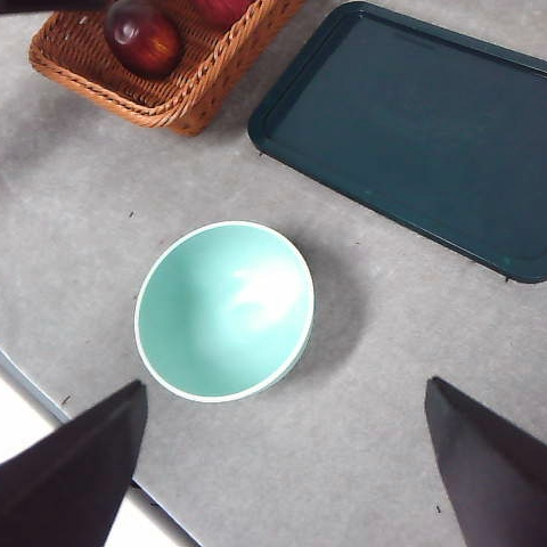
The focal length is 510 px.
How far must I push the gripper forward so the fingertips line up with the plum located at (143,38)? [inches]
15 inches

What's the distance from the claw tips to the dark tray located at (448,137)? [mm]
320 millimeters

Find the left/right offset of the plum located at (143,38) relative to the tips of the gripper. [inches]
left: 5 inches

